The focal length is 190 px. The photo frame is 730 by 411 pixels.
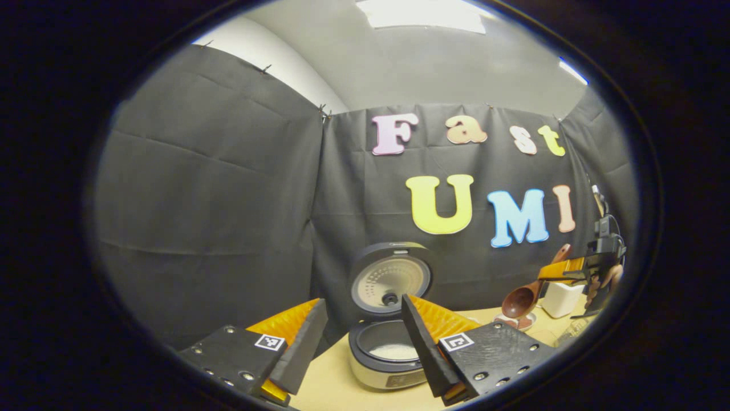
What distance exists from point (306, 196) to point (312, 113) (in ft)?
2.437

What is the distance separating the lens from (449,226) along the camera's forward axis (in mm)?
812

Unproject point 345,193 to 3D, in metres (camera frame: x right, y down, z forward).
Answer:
(-0.118, -0.087, 1.036)

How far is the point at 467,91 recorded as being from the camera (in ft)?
6.103

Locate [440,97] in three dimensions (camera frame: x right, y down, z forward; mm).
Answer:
(1179, -1952, 2195)

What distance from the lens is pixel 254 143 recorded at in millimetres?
719

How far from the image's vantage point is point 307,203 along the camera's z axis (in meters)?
1.049

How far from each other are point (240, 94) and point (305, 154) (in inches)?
24.09

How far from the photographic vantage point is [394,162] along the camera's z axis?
1.011 meters

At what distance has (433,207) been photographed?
0.864 meters

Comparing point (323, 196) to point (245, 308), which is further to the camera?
point (323, 196)

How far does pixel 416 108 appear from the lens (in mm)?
1095

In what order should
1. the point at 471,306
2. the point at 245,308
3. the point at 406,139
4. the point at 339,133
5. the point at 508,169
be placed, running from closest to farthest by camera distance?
the point at 245,308 → the point at 471,306 → the point at 508,169 → the point at 406,139 → the point at 339,133

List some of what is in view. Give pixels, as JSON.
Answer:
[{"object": "open rice cooker", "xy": [385, 354]}]

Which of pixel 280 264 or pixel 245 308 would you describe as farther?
pixel 280 264

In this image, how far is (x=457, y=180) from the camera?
2.823ft

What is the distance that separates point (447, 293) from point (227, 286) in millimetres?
1016

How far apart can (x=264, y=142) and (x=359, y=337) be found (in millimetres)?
1002
